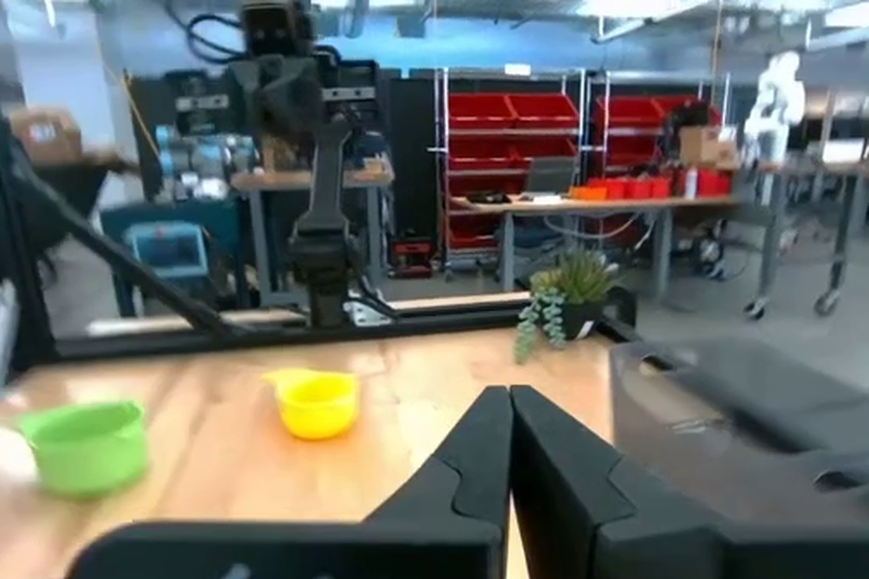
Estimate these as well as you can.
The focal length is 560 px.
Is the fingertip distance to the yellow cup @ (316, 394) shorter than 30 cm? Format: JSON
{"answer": false}
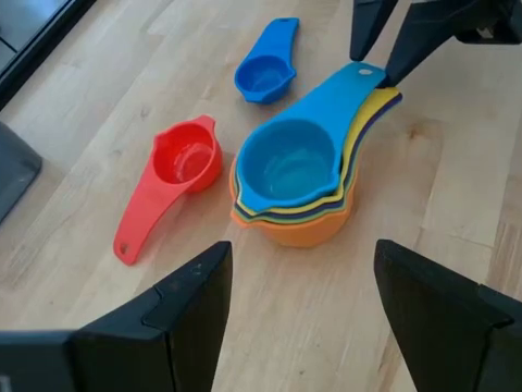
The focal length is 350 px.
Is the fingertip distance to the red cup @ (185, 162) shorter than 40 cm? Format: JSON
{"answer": true}
